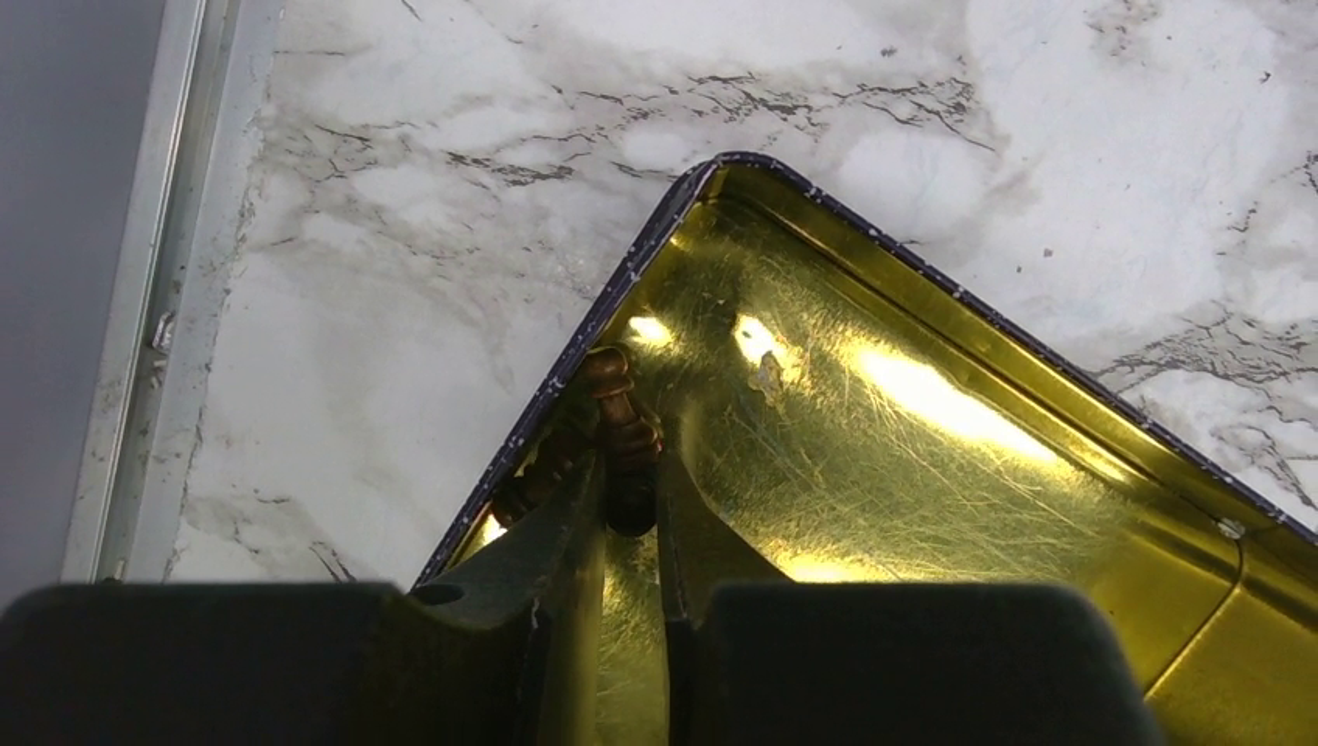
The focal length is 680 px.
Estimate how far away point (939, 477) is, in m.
0.168
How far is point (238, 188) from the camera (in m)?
0.173
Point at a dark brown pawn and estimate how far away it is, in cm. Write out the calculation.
Pixel: (628, 443)
Edge pixels: (611, 348), (643, 534)
Apparent span = √((643 - 611)² + (534 - 348)²) = 189 px
Physical span ≈ 4.2 cm
Depth = focal length · physical span / apparent span = 680 · 4.2 / 189 = 15.1 cm
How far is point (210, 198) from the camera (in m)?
0.183
